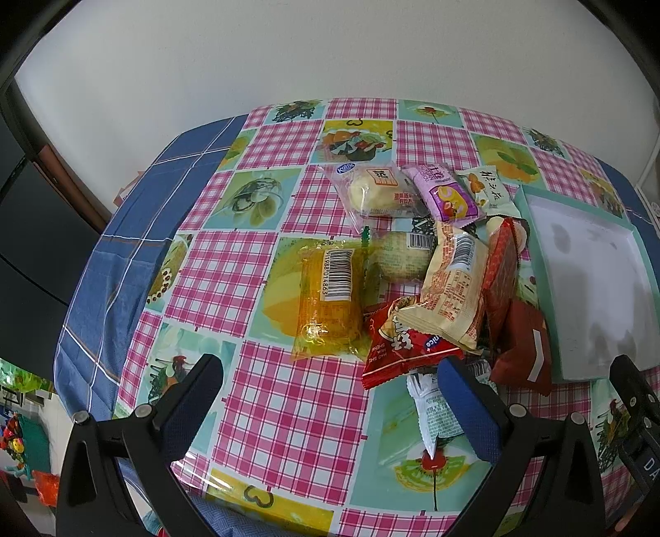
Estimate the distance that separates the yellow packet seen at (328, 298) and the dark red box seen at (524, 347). 16.0 centimeters
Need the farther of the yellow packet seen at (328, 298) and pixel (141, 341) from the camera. Pixel (141, 341)
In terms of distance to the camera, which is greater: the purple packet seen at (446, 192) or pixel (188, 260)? Pixel (188, 260)
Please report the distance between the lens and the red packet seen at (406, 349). 16.8 centimeters
